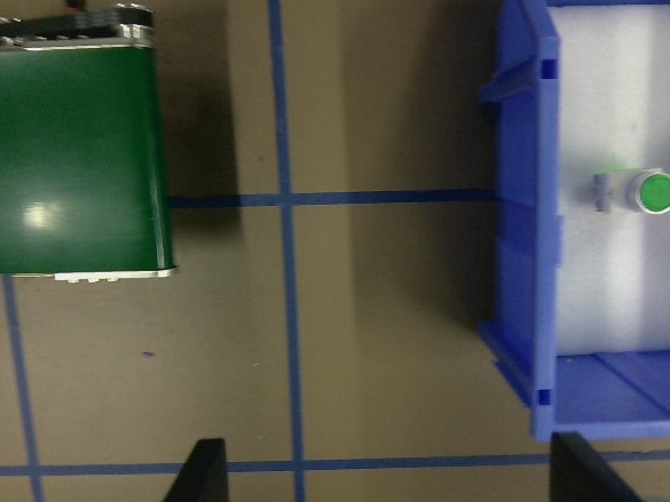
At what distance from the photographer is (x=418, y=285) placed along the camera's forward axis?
44.4cm

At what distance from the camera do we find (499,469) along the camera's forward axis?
1.547 feet

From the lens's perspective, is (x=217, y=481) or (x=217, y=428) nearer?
(x=217, y=481)

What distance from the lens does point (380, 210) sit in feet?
1.420

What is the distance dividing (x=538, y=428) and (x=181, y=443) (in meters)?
0.305

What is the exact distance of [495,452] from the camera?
46.9 centimetres

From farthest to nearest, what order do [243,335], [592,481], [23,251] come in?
[243,335] > [23,251] > [592,481]

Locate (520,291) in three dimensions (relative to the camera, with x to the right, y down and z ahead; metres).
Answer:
(0.132, 0.029, 0.374)

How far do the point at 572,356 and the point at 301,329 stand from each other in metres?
0.230

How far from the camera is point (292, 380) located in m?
0.460

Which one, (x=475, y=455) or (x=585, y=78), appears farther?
(x=475, y=455)

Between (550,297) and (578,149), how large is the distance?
162 millimetres

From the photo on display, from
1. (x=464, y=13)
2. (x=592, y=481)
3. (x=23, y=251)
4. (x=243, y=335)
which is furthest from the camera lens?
(x=243, y=335)

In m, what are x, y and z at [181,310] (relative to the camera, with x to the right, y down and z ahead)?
(-0.130, 0.050, 0.451)

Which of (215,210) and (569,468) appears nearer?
(569,468)

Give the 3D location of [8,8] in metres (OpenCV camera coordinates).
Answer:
(-0.251, -0.187, 0.410)

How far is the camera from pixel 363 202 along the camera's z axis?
1.417 ft

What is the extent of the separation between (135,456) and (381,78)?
39.0cm

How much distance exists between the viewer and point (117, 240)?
0.368 m

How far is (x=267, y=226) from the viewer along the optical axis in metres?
0.437

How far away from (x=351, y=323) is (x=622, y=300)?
22.7cm

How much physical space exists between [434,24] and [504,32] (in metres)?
0.054

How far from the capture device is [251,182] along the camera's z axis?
431 mm
